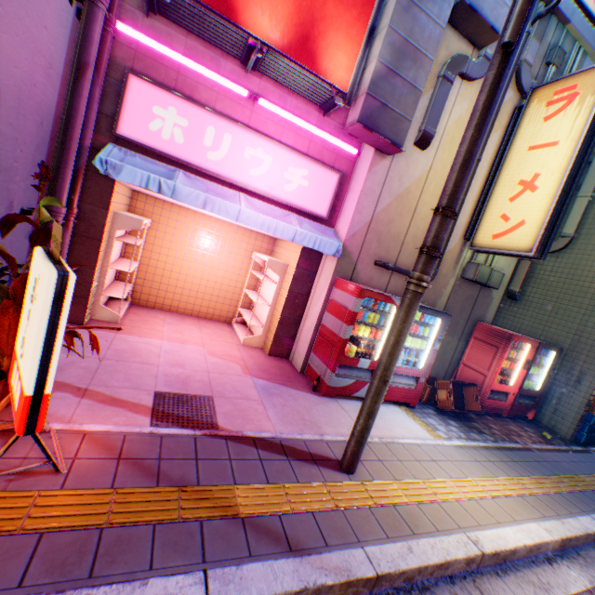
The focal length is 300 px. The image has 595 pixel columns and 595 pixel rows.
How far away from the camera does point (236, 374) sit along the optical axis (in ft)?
16.8

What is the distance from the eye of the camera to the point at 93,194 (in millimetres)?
4684

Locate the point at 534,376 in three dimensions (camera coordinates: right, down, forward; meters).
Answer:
(6.34, 2.11, 7.97)

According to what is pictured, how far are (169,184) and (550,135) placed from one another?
6.82 meters

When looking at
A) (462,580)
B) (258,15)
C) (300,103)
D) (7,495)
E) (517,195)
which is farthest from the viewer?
(517,195)

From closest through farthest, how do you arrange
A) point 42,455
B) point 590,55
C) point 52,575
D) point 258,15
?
point 52,575 < point 42,455 < point 258,15 < point 590,55

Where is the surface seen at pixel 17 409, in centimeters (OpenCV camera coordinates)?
(-202, 81, 214)

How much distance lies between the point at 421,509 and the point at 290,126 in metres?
6.04

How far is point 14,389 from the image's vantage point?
2.32 m

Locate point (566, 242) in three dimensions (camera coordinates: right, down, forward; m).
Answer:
(7.29, -1.50, 8.05)

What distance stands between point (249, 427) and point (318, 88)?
5315mm

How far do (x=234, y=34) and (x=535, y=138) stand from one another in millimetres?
5753

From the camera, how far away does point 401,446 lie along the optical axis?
4516mm

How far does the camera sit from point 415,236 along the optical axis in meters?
6.32

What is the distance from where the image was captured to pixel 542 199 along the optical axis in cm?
540

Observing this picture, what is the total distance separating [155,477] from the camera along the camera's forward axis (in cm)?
266

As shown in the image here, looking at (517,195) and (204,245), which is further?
(204,245)

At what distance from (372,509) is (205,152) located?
5.44 meters

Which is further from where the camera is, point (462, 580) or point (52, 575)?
point (462, 580)

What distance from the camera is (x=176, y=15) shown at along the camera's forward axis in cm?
423

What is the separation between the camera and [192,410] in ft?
12.4

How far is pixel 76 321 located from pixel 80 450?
3.10m

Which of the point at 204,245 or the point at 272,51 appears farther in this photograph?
the point at 204,245
